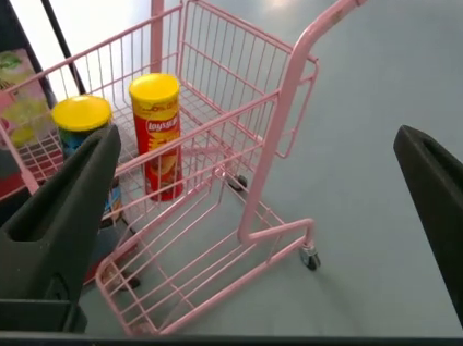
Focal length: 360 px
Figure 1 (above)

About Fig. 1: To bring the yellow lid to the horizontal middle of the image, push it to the right.
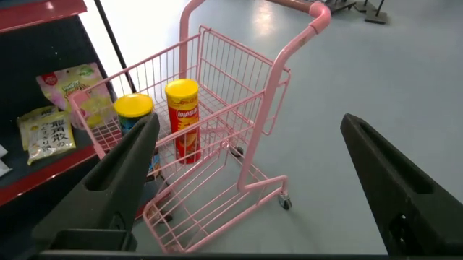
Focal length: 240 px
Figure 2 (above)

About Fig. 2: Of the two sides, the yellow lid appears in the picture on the left.
